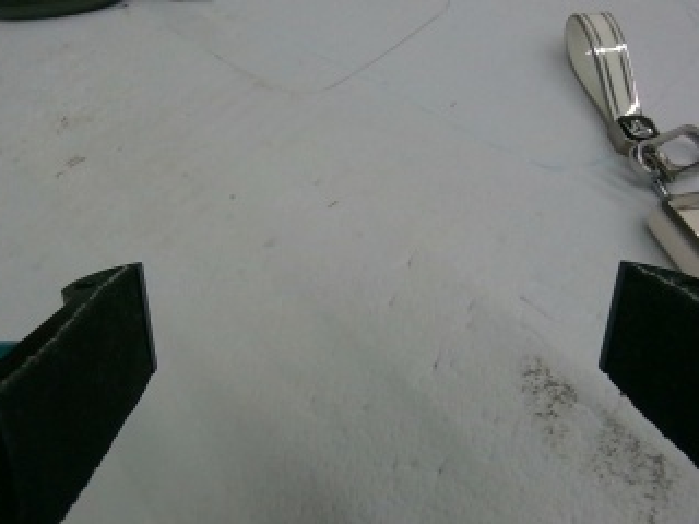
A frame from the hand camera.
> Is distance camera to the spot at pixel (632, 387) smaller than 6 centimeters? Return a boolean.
False
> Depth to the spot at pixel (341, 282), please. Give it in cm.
18.1 centimeters
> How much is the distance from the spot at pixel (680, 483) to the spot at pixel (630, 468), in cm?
1.3 centimeters
